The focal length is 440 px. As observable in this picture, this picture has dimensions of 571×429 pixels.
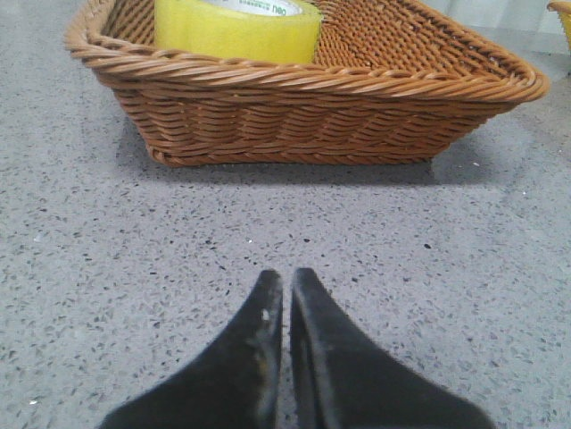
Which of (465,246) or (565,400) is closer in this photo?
(565,400)

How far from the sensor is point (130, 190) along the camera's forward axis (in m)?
0.218

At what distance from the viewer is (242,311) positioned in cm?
8.7

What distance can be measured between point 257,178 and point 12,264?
0.396 feet

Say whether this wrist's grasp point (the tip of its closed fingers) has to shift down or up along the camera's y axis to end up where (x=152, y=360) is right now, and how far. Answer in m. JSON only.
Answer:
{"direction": "down", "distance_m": 0.021}

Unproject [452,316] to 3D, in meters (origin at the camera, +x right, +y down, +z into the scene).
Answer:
(0.068, 0.049, 0.181)

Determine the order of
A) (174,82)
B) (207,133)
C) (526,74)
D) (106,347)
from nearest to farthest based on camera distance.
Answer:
(106,347) < (174,82) < (207,133) < (526,74)

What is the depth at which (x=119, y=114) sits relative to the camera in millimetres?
279

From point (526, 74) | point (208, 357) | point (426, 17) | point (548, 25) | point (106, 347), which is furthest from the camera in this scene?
point (548, 25)

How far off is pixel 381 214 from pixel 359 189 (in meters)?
0.022

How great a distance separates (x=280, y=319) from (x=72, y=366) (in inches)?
3.68

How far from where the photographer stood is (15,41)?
1.162 ft

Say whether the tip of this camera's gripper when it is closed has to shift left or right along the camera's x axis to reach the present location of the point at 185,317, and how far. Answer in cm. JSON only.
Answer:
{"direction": "left", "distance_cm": 3.7}

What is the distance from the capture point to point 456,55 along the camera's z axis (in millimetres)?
302

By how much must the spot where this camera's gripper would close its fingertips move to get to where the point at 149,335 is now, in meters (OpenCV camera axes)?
(-0.047, 0.015, 0.038)

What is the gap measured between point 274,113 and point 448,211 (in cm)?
11.2

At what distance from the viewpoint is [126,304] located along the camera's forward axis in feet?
0.535

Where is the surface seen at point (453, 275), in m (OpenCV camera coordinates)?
(0.076, 0.036, 0.202)

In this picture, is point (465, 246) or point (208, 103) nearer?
point (208, 103)

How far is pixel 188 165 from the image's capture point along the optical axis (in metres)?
0.241

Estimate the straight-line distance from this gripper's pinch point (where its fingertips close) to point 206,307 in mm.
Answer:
60

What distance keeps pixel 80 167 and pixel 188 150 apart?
5.6cm

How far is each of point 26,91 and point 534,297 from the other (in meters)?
0.313

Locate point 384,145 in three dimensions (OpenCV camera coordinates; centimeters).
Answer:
(5.7, -2.9, 25.2)

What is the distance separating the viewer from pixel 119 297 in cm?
16.5

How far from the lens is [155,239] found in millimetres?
193

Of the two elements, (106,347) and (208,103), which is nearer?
(106,347)
